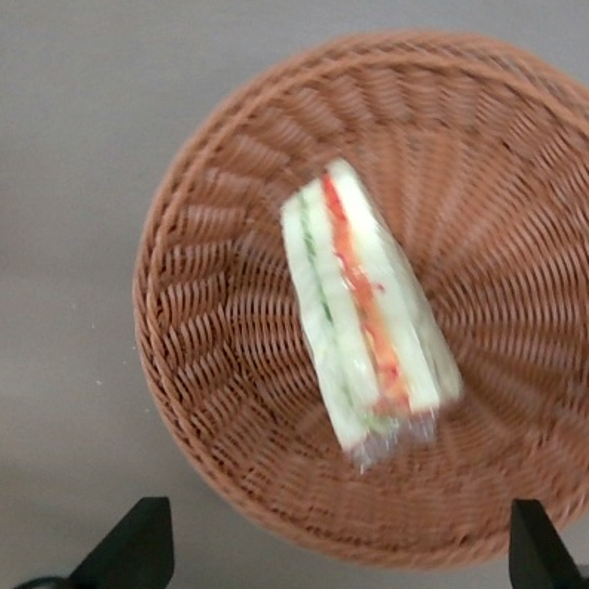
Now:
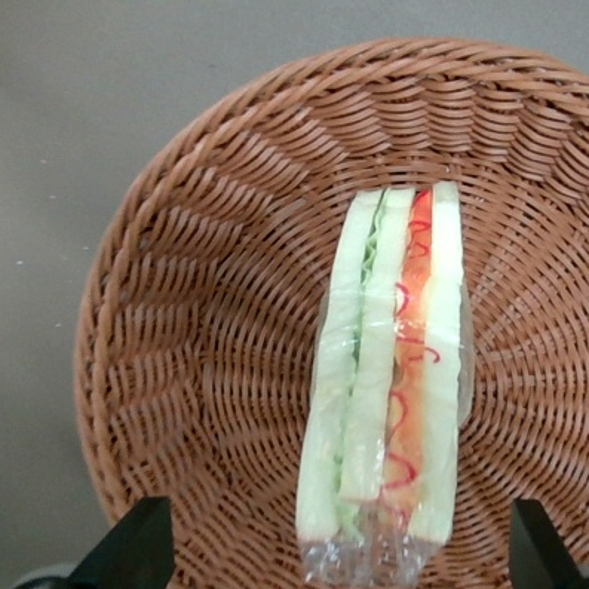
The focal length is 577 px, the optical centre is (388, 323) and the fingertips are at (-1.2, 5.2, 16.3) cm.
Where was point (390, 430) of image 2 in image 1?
[372, 353]
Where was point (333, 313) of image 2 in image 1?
[303, 297]
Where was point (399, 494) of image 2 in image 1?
[394, 389]
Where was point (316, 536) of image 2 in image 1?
[354, 443]
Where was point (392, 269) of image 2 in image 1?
[327, 244]
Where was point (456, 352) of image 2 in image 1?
[393, 278]
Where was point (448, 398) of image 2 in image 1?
[399, 311]
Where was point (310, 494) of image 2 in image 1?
[338, 418]
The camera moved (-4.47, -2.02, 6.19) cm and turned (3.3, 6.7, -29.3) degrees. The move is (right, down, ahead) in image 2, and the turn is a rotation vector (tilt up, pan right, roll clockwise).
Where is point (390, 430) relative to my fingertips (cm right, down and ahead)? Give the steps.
Match in image 1: (372, 353)
Lens distortion: small
Without the rotation = (372, 353) rotated by (-3.3, -6.7, 29.3) degrees = (285, 357)
Disparity in x = 285 - 390 = -105 px
Pixels from centre = 285 - 388 = -103 px
Depth = (focal length * move right - pixels from centre * move ahead) / disparity = (577 * (-4.47) - (-103) * 6.19) / (-105) = (-2579.19 - (-637.57)) / (-105) = -1941.62 / (-105) = 18.5 cm
Right of the camera = (x - centre x) * depth / focal length = (390 - 388) * 18.5 / 577 = 0.1 cm
Down from the camera = (y - centre y) * depth / focal length = (430 - 323) * 18.5 / 577 = 3.4 cm
From the fingertips = (right, down, depth) - fingertips = (0.1, 3.4, 18.5) - (-1.2, 5.2, 16.3) = (1.3, -1.8, 2.2) cm
Would the fingertips close on that exact spot? no
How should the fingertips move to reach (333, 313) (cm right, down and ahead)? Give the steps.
Match in image 1: (303, 297)
Lens distortion: small
Without the rotation = (303, 297) rotated by (-3.3, -6.7, 29.3) degrees = (252, 273)
Disparity in x = 252 - 333 = -81 px
Pixels from centre = 252 - 388 = -136 px
Depth = (focal length * move right - pixels from centre * move ahead) / disparity = (577 * (-4.47) - (-136) * 6.19) / (-81) = (-2579.19 - (-841.84)) / (-81) = -1737.35 / (-81) = 21.4 cm
Right of the camera = (x - centre x) * depth / focal length = (333 - 388) * 21.4 / 577 = -2.0 cm
Down from the camera = (y - centre y) * depth / focal length = (313 - 323) * 21.4 / 577 = -0.4 cm
From the fingertips = (right, down, depth) - fingertips = (-2.0, -0.4, 21.4) - (-1.2, 5.2, 16.3) = (-0.8, -5.6, 5.1) cm
Would the fingertips close on that exact spot? no
